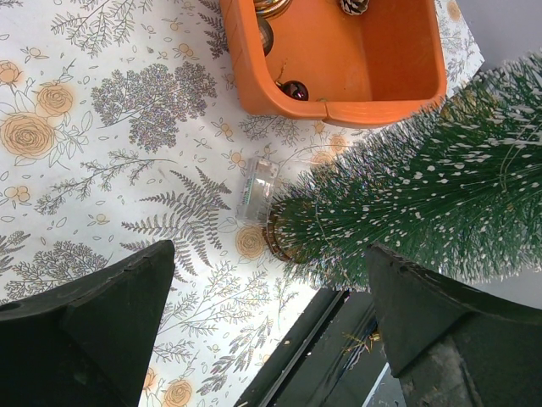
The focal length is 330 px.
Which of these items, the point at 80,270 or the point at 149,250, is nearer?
the point at 149,250

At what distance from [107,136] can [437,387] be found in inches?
12.99

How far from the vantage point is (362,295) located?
1.516 feet

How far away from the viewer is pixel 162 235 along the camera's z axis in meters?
0.337

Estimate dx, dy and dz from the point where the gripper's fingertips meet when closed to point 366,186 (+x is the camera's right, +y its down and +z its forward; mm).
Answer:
(58, -31, 46)

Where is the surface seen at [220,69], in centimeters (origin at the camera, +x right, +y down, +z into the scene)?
(-6.0, -15.9, 38.2)

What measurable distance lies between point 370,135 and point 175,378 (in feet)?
1.335

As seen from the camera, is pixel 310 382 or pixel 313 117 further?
pixel 310 382

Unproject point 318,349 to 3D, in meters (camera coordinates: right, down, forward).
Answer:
(0.058, 0.183, 0.420)

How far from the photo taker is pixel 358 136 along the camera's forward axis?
0.483 meters

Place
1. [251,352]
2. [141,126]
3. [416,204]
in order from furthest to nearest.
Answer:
[251,352]
[141,126]
[416,204]

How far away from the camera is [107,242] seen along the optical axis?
0.312 metres

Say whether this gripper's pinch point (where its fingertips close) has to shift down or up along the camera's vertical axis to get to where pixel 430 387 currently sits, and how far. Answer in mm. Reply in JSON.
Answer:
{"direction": "down", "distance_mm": 30}

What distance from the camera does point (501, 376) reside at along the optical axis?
0.205 feet

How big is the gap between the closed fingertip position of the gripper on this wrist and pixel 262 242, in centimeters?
24.4

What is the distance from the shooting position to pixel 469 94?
5.50 inches

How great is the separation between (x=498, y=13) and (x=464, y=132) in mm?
709

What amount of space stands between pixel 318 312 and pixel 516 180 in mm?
341

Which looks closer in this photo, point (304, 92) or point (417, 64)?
point (304, 92)

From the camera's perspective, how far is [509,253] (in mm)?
149

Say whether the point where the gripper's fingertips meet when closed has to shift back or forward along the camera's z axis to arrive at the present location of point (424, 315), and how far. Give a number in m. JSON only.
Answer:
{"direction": "back", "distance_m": 0.058}

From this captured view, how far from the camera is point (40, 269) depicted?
0.933 feet

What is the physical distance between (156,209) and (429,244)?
0.259 meters

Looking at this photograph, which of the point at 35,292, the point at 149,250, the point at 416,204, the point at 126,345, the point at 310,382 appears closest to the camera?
the point at 126,345

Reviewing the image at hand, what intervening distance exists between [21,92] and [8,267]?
0.151 meters

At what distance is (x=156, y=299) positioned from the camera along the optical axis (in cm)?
12.6

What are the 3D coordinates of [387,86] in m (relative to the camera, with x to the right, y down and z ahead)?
(0.164, -0.170, 0.468)
